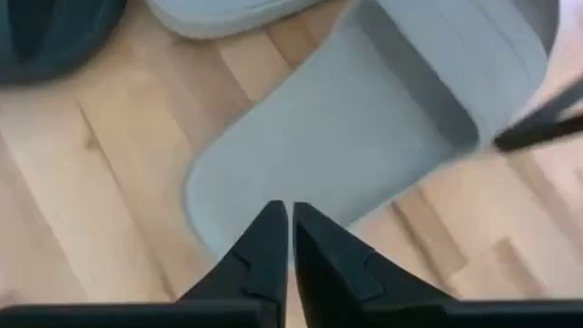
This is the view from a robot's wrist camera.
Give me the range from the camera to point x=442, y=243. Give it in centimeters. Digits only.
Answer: 24
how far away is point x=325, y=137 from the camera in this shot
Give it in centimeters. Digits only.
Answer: 23
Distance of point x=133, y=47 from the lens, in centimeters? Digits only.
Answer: 23
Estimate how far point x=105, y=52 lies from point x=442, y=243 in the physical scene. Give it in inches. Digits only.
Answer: 9
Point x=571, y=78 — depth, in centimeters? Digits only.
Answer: 26
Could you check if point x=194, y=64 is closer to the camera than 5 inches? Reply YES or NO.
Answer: NO
